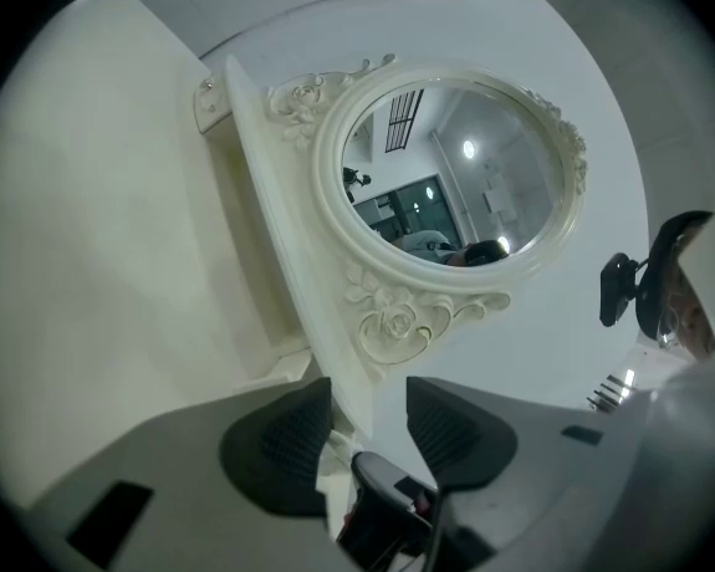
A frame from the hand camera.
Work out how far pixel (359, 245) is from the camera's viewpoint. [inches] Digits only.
12.1
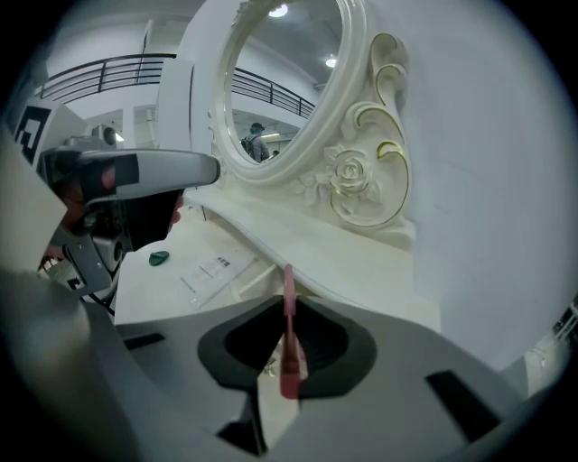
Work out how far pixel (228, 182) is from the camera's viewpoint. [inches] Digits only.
17.8
